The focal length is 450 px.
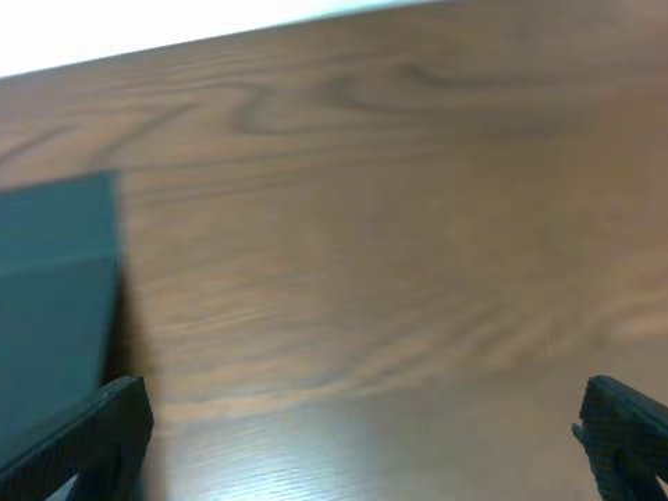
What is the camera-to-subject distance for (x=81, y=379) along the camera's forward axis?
34.4 centimetres

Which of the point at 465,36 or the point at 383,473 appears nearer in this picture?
the point at 383,473

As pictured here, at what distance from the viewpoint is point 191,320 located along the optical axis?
400 mm

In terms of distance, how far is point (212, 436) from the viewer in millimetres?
382

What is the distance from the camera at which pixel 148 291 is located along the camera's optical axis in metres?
0.407

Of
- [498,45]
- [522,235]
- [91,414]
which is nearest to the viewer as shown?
[91,414]

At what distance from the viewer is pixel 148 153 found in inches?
16.85

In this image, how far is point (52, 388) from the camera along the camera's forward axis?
0.343m

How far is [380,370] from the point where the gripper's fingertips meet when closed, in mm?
296

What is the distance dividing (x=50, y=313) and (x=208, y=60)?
26.7 centimetres

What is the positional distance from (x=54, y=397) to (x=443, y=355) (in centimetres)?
29.8

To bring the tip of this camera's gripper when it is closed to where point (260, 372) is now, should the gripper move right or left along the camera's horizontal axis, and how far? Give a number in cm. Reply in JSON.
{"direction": "left", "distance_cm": 6.7}

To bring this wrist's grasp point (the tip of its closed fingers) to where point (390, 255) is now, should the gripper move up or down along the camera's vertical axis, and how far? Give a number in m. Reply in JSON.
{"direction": "up", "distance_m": 0.030}

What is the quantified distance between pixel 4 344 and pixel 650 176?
1.866 ft

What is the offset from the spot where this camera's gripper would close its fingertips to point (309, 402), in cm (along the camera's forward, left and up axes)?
(28.6, 2.6, -9.3)

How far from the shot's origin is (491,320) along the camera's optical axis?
0.381 m

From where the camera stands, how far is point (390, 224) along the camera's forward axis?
0.401 meters

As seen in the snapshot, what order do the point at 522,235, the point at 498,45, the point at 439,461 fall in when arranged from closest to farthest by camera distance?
the point at 439,461 < the point at 522,235 < the point at 498,45

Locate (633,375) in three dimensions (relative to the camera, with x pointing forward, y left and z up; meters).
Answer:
(0.364, -0.253, -0.105)

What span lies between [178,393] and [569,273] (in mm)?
352

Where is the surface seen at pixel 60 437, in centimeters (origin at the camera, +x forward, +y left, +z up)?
(7.1, 4.2, -2.9)

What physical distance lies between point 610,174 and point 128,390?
0.433m

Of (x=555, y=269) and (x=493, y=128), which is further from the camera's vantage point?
(x=493, y=128)

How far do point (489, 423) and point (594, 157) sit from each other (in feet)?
0.841

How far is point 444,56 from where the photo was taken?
42.5cm

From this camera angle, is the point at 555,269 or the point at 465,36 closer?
the point at 555,269

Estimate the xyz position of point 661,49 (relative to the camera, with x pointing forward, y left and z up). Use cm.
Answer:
(41.2, -31.6, 19.4)
